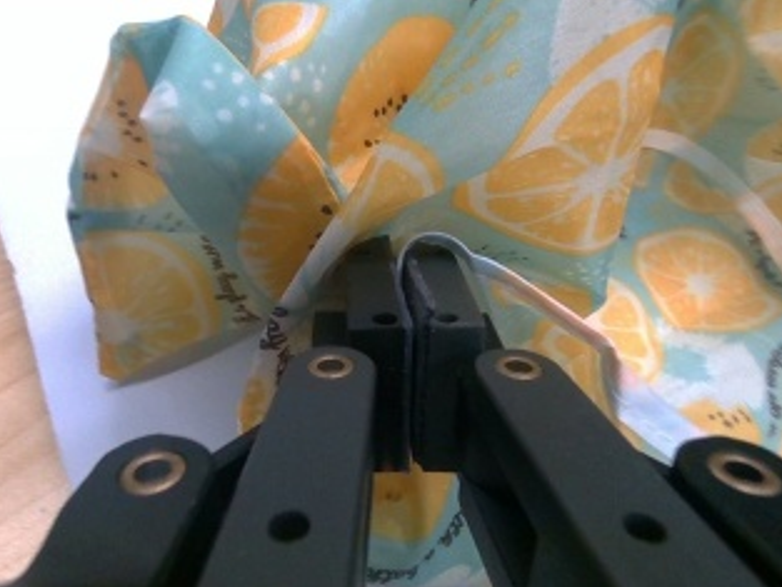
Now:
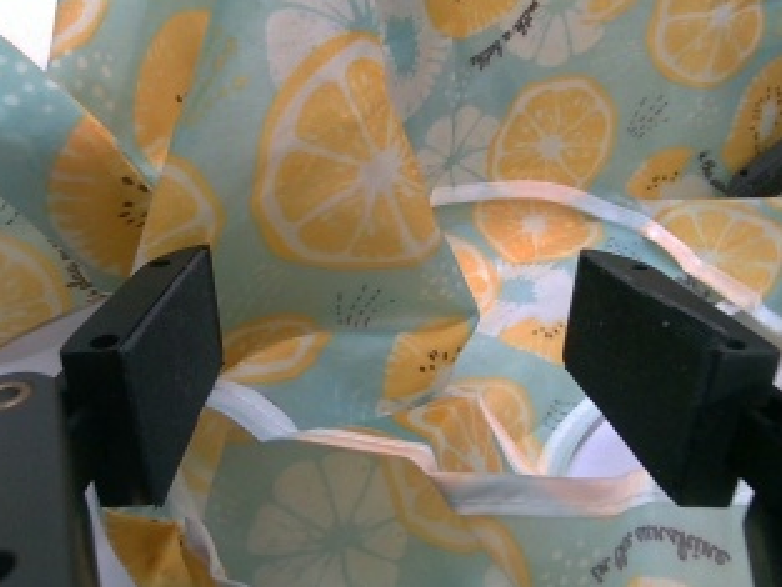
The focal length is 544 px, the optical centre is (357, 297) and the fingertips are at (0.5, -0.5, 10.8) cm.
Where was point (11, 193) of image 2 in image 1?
[205, 216]
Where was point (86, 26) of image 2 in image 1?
[302, 34]
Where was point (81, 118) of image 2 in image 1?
[292, 139]
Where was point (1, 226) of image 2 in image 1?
[163, 232]
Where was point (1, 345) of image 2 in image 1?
[144, 363]
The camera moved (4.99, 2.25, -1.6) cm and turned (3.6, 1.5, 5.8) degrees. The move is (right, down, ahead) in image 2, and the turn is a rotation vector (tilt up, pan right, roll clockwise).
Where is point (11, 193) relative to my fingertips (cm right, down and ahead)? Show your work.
Same point in image 1: (205, 216)
Lens distortion: small
With the camera's turn undone = (205, 216) rotated by (-3.6, -1.5, -5.8) degrees = (185, 267)
Disparity in x = 185 − 11 = 174 px
Pixels from centre = 185 − 357 = -172 px
Depth = (focal length × move right − pixels from centre × move ahead) / disparity = (544 × 4.99 − (-172) × (-1.6)) / 174 = (2714.56 − 275.2) / 174 = 2439.36 / 174 = 14.0 cm
Right of the camera = (x − centre x) × depth / focal length = (11 − 357) × 14.0 / 544 = -8.9 cm
Down from the camera = (y − centre y) × depth / focal length = (193 − 297) × 14.0 / 544 = -2.7 cm
From the fingertips = (right, down, depth) − fingertips = (-8.9, -2.7, 14.0) − (0.5, -0.5, 10.8) = (-9.4, -2.2, 3.2) cm
Between the fingers? no
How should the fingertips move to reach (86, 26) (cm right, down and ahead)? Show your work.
Same point in image 1: (302, 34)
Lens distortion: small
With the camera's turn undone = (302, 34) rotated by (-3.6, -1.5, -5.8) degrees = (265, 81)
Disparity in x = 265 − 86 = 179 px
Pixels from centre = 265 − 357 = -92 px
Depth = (focal length × move right − pixels from centre × move ahead) / disparity = (544 × 4.99 − (-92) × (-1.6)) / 179 = (2714.56 − 147.2) / 179 = 2567.36 / 179 = 14.3 cm
Right of the camera = (x − centre x) × depth / focal length = (86 − 357) × 14.3 / 544 = -7.1 cm
Down from the camera = (y − centre y) × depth / focal length = (26 − 297) × 14.3 / 544 = -7.1 cm
From the fingertips = (right, down, depth) − fingertips = (-7.1, -7.1, 14.3) − (0.5, -0.5, 10.8) = (-7.6, -6.6, 3.5) cm
Between the fingers? no
